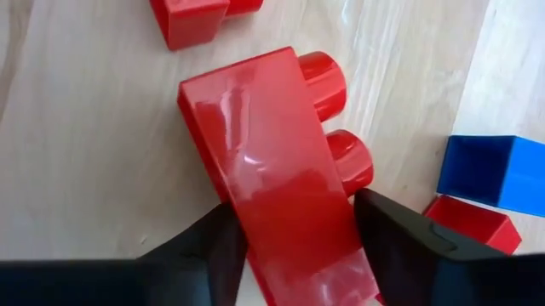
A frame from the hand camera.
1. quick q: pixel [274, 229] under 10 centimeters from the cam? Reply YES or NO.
YES
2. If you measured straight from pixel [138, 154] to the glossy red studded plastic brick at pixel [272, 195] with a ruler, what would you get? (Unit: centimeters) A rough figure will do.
5 centimeters
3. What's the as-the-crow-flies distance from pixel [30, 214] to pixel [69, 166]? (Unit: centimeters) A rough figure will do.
2 centimeters
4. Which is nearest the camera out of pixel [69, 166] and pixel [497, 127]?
Pixel [69, 166]
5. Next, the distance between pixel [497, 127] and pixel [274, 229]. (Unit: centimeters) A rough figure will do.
13 centimeters
